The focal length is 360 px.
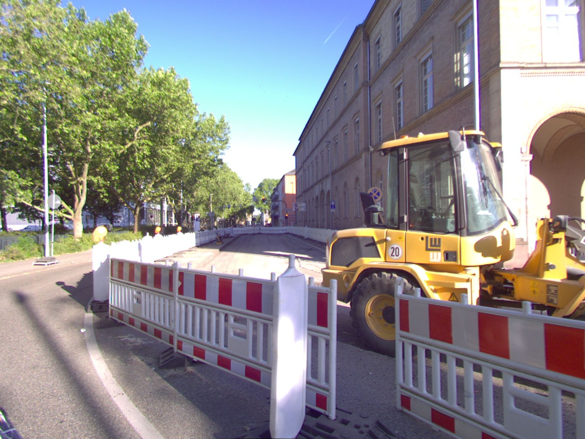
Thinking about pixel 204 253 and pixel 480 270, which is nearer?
pixel 480 270

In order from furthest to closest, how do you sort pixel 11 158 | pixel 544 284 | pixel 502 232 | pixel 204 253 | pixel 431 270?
pixel 11 158 → pixel 204 253 → pixel 431 270 → pixel 502 232 → pixel 544 284

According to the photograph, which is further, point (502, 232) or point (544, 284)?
point (502, 232)

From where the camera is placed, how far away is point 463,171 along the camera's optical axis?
14.1ft

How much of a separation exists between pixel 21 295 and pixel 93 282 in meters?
2.25

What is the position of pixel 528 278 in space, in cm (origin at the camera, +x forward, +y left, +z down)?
(415, -255, 62)

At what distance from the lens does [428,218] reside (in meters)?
4.70

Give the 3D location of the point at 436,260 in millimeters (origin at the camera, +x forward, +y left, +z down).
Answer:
(4467, -1692, 471)

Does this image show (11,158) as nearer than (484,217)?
No

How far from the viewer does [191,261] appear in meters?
16.6

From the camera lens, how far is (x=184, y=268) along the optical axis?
1352 centimetres

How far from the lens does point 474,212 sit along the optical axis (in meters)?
4.30

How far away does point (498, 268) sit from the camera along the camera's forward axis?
15.1ft

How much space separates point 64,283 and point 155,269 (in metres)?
3.65

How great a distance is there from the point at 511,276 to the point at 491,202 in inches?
33.9

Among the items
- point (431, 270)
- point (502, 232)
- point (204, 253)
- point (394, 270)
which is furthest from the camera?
point (204, 253)

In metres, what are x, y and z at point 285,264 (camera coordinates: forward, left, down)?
(15.99, 0.36, 1.92)

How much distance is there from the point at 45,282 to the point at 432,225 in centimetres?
1084

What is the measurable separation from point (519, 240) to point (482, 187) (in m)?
0.87

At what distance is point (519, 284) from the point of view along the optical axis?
449cm

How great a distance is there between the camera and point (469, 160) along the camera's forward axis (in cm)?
438

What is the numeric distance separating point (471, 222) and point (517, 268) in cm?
100

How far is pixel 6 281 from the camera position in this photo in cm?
1067
